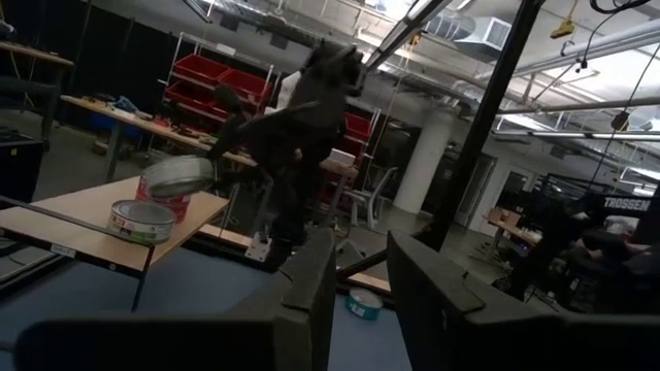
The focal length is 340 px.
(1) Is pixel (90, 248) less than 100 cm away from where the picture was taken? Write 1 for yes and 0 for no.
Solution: 1
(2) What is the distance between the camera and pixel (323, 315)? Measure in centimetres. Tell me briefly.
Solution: From where the picture was taken, pixel (323, 315) is about 7.5 cm away.
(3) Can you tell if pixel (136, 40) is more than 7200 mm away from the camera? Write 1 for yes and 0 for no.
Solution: 0
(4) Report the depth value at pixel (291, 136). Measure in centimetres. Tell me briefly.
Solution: Along the camera's viewing axis, pixel (291, 136) is 41.9 cm out.
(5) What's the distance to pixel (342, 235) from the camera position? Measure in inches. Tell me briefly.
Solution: From the viewpoint of this photo, pixel (342, 235) is 148.0 in away.
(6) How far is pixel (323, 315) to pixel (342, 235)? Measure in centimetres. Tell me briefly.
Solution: Pixel (323, 315) and pixel (342, 235) sit about 372.0 cm from each other.
